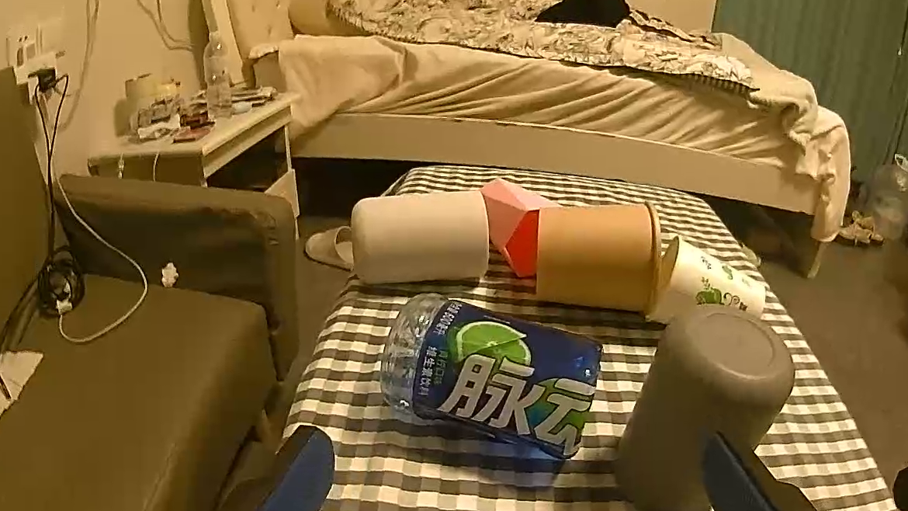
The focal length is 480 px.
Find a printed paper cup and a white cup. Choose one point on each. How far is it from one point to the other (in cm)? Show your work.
Printed paper cup: at (709, 285), depth ≈ 33.0 cm
White cup: at (422, 238), depth ≈ 35.0 cm
Offset in the image plane ≈ 21.4 cm
Depth offset = 35.0 − 33.0 = 2.0 cm
Straight-line distance = √(offset in the image plane² + depth offset²) = √(21.4² + 2.0²) = 21.5 cm
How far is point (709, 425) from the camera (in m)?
0.192
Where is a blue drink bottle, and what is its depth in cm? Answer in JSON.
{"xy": [492, 374], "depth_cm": 23.3}
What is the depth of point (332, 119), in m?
1.259
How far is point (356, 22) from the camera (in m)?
1.329
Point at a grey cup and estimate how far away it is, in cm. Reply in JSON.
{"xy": [705, 409], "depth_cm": 18.9}
